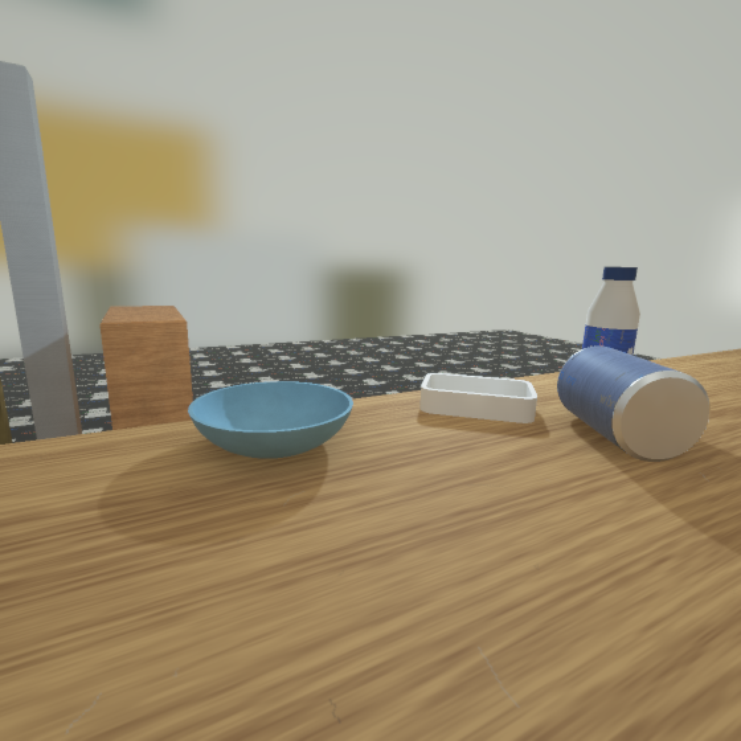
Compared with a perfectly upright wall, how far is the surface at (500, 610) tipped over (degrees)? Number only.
90
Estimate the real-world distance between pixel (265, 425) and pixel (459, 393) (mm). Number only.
188
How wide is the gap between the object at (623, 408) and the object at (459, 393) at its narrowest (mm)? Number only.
21
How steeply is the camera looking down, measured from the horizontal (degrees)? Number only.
14
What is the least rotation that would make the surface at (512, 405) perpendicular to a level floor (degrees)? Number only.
1
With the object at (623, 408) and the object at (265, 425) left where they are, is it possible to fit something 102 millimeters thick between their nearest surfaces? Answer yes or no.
yes
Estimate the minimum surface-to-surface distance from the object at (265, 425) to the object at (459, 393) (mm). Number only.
97
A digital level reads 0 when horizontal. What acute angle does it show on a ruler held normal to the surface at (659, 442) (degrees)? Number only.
0
